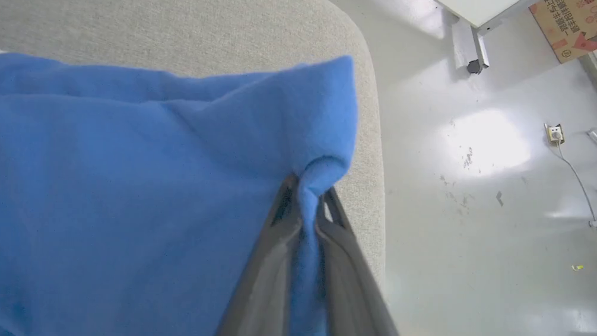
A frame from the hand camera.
Q: When you look at this photo, can you tell me which of the two, the surface at column 596, row 168 or the power strip at column 554, row 133, is positioned farther away from the camera that took it?
A: The farther one is the surface at column 596, row 168.
Q: The surface at column 405, row 157 — depth?
A: The camera is 93.5 cm from the surface at column 405, row 157.
Q: How far back from the lens is the cardboard box at column 591, row 5?
A: It's 164.2 cm away.
Q: need distance the surface at column 453, row 106 to the cardboard box at column 591, row 5
A: That's roughly 148.2 cm.
Q: Depth estimate for the surface at column 250, row 50, please.
A: The depth is 26.0 cm.
Q: i need the depth for the surface at column 529, row 114
A: Close to 145.4 cm.
Q: Estimate depth: the surface at column 57, row 14.
A: It's 18.0 cm away.
Q: Estimate how far from the lens the surface at column 460, row 187 is.
A: I'd estimate 104.2 cm.
